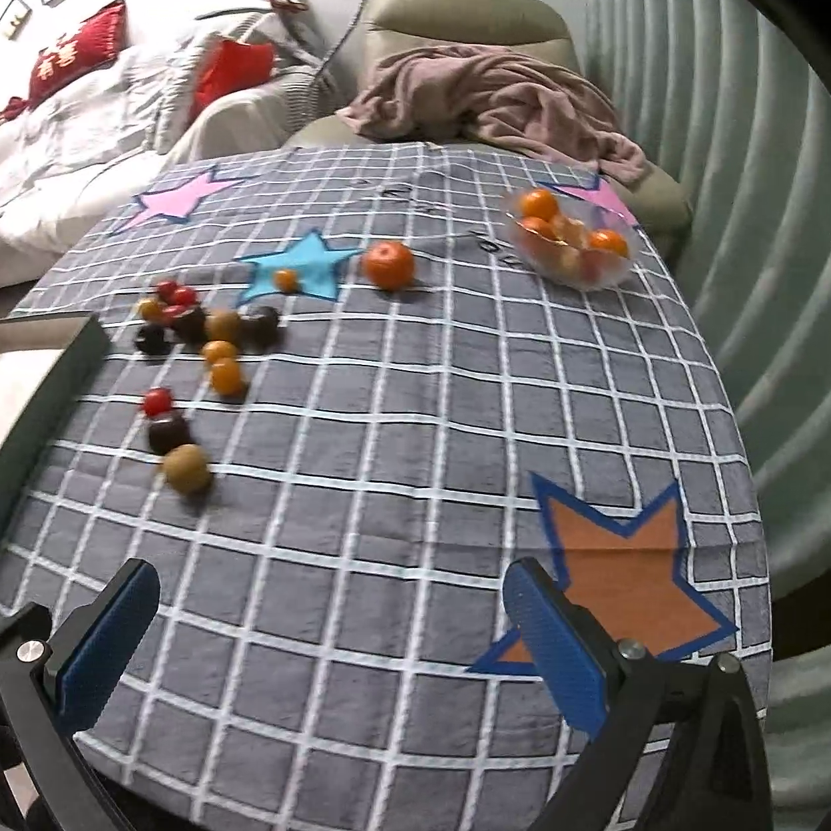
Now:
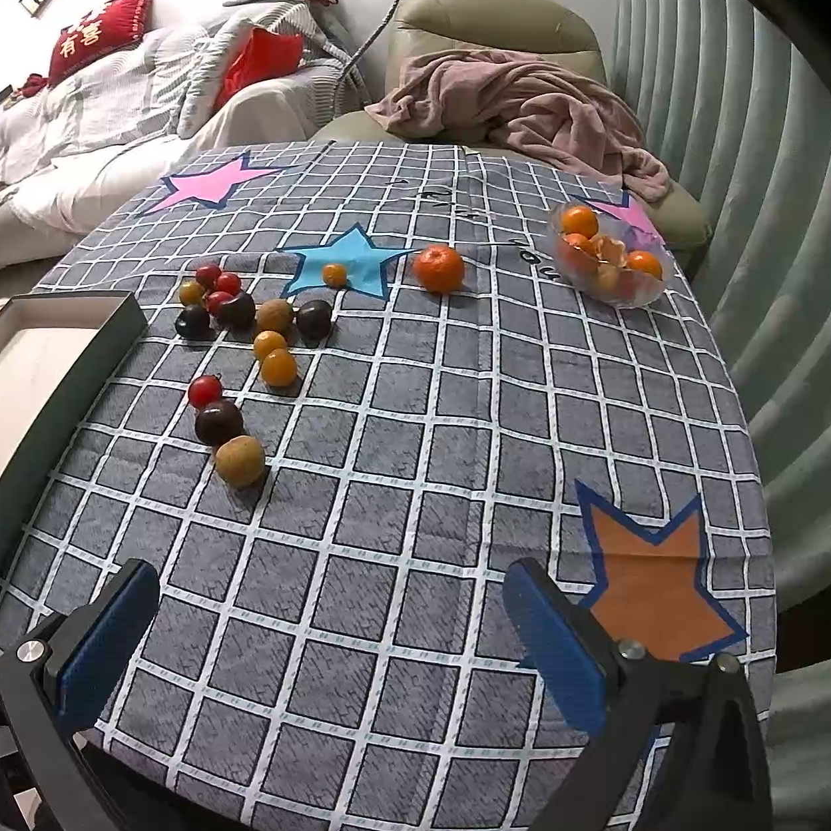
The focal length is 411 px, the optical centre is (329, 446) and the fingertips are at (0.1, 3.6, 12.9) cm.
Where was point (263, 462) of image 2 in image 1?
[207, 469]
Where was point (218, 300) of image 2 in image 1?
[172, 314]
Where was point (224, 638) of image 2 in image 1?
[172, 642]
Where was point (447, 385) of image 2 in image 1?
[394, 382]
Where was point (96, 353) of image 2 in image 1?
[61, 373]
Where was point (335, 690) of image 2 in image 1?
[278, 693]
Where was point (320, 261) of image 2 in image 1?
[274, 268]
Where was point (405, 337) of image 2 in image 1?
[353, 337]
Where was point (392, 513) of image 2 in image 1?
[334, 515]
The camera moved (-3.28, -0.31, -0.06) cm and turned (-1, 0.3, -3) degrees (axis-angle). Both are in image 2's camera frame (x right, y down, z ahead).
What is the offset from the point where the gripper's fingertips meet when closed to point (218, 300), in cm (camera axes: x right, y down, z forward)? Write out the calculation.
Match in image 1: (172, 314)
Lens distortion: too large to triangulate
Estimated depth ≈ 28.7 cm
Right of the camera ≈ -8.4 cm
Down from the camera ≈ -11.0 cm
Offset = (right, down, depth) − fingertips = (-8.4, -11.0, 28.7) − (0.1, 3.6, 12.9) = (-8.5, -14.6, 15.8) cm
Between the fingers? no
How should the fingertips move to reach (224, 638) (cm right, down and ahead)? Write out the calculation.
Match in image 1: (172, 642)
Lens distortion: too large to triangulate
Estimated depth ≈ 17.8 cm
Right of the camera ≈ -5.1 cm
Down from the camera ≈ 9.3 cm
Offset = (right, down, depth) − fingertips = (-5.1, 9.3, 17.8) − (0.1, 3.6, 12.9) = (-5.2, 5.7, 4.9) cm
Between the fingers? no
